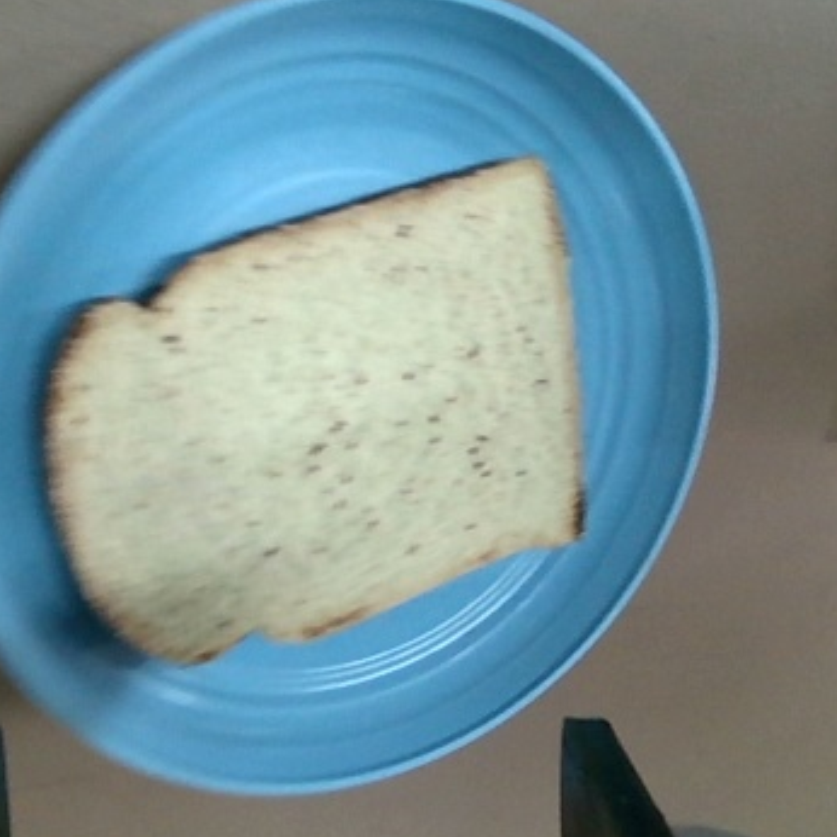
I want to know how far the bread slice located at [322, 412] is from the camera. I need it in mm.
225

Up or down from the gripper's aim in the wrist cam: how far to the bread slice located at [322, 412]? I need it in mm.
up: 51

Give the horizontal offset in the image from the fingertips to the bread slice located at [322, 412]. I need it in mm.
right: 4

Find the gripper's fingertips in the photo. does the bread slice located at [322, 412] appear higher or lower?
higher

